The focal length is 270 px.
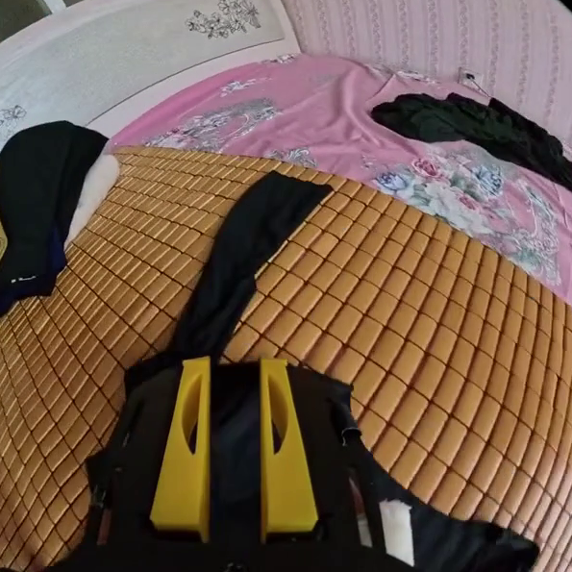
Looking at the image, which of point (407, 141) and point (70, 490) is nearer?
point (70, 490)

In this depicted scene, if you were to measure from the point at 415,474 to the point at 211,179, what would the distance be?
0.48 meters

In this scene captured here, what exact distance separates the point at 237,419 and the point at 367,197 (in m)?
0.34

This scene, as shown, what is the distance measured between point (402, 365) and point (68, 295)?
45.3 cm

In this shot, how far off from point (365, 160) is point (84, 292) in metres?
0.49

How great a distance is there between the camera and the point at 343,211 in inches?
14.33

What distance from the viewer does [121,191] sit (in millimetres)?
472

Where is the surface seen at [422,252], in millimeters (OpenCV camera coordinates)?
(168, -48, 321)

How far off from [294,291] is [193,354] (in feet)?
0.41

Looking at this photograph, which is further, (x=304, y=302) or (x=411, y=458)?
(x=304, y=302)

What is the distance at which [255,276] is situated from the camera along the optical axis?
1.007ft

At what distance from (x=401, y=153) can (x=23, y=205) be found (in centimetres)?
66.2

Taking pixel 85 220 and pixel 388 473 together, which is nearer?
pixel 388 473

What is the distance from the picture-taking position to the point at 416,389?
0.23 m

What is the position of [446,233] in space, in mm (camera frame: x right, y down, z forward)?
(216, -81, 340)

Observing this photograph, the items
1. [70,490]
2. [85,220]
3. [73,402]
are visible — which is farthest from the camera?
[85,220]

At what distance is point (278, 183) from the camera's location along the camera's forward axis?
405 millimetres

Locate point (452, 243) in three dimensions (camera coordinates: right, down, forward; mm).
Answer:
(218, -66, 329)

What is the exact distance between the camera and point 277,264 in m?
0.32

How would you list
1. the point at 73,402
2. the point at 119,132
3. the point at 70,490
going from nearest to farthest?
the point at 70,490
the point at 73,402
the point at 119,132

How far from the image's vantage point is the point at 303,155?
1.500 feet

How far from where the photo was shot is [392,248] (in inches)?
12.76

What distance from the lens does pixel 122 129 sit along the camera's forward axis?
700mm
